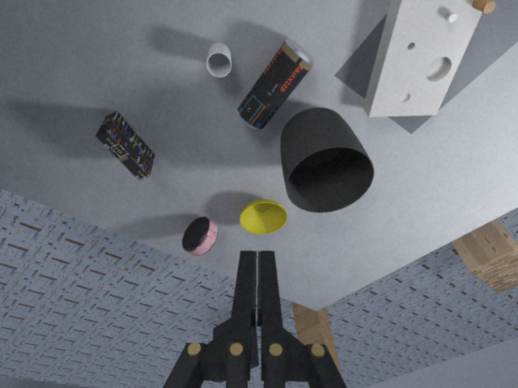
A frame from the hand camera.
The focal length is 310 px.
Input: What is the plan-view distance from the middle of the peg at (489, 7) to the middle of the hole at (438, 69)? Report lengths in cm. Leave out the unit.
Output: 9.0
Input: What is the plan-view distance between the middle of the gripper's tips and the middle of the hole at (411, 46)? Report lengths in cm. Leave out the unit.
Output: 24.9
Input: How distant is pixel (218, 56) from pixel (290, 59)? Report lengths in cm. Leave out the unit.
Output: 11.2
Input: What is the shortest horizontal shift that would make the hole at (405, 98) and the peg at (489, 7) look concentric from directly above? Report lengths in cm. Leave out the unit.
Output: 14.4
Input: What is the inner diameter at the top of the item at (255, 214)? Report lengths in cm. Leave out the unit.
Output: 10.0
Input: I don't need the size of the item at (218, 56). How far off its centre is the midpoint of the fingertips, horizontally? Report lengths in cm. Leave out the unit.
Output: 4.4
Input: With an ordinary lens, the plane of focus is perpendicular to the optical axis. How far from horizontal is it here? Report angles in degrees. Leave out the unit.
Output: 44
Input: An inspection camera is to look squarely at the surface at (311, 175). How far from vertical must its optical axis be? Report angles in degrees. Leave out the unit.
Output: 85
